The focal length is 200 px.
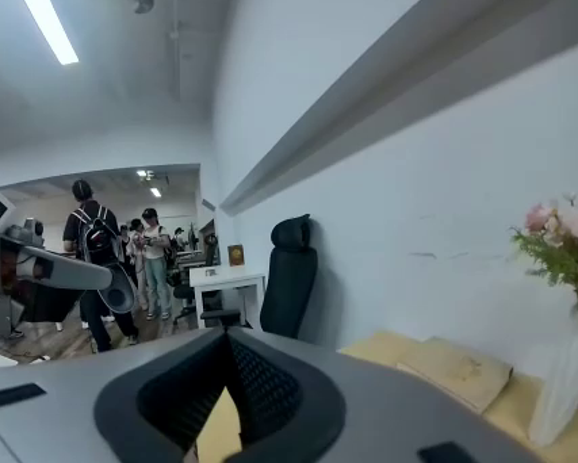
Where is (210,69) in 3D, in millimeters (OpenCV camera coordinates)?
(-885, -2111, 2093)

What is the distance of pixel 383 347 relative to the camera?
1.847 feet

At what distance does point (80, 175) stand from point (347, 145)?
330.2 centimetres

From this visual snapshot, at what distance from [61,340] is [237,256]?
2551 mm

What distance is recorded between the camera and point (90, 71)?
4.475 feet

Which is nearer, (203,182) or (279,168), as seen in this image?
(279,168)

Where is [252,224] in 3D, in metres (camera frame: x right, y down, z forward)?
(-0.335, -0.070, 1.890)

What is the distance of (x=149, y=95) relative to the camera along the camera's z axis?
7.457 ft

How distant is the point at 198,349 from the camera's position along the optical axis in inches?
3.02

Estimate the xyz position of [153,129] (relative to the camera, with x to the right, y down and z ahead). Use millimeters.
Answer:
(-1849, -1501, 2303)

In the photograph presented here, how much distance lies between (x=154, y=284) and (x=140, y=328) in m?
0.692

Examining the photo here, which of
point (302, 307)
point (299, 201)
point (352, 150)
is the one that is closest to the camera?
point (352, 150)

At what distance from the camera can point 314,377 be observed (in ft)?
0.219

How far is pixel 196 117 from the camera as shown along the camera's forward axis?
2.611 m

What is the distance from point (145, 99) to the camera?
7.369 feet

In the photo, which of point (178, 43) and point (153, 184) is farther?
point (153, 184)

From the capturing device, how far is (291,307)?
0.881 meters

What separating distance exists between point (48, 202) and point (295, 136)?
605.8 cm

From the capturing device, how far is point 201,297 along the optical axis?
145.9cm

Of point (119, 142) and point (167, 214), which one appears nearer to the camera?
point (119, 142)

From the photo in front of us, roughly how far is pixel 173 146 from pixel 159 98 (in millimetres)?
911

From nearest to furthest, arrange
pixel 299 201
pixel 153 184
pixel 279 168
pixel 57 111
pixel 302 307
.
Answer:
pixel 302 307, pixel 299 201, pixel 279 168, pixel 57 111, pixel 153 184

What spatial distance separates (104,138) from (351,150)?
317.1 centimetres
